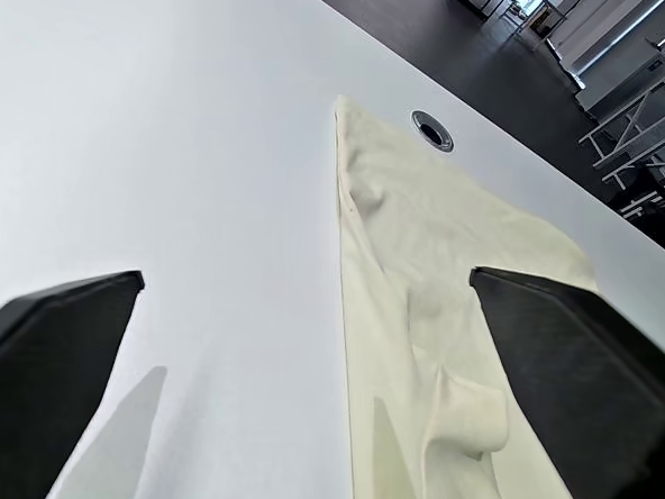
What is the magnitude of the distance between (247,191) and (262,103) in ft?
0.293

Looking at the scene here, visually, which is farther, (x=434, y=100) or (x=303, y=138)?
(x=434, y=100)

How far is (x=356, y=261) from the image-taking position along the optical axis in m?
0.213

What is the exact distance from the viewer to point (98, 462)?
0.347 ft

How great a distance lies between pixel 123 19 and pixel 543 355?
29.8 centimetres

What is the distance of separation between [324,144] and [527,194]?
28.2cm

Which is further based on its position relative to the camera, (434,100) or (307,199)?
(434,100)

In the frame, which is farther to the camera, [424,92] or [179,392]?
[424,92]

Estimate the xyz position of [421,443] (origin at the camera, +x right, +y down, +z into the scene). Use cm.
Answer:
(4.4, 9.6, 16.1)

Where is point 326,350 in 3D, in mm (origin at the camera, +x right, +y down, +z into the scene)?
(-3, 51, 168)

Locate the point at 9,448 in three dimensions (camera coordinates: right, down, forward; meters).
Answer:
(-0.054, 0.033, 0.054)

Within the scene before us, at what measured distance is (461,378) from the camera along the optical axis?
7.89 inches

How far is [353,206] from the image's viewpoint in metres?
0.241

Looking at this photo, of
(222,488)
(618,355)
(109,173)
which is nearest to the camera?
(618,355)

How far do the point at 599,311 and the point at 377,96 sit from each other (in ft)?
1.113

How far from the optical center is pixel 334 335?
17.6cm

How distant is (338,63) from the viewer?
1.151 ft

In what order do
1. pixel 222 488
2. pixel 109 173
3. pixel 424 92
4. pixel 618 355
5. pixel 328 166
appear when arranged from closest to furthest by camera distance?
pixel 618 355 → pixel 222 488 → pixel 109 173 → pixel 328 166 → pixel 424 92

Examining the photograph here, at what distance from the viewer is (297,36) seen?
1.115ft

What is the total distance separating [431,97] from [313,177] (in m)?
0.272

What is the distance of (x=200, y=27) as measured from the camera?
270 mm

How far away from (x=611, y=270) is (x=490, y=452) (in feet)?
1.194

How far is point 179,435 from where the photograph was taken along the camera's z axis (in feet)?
0.386
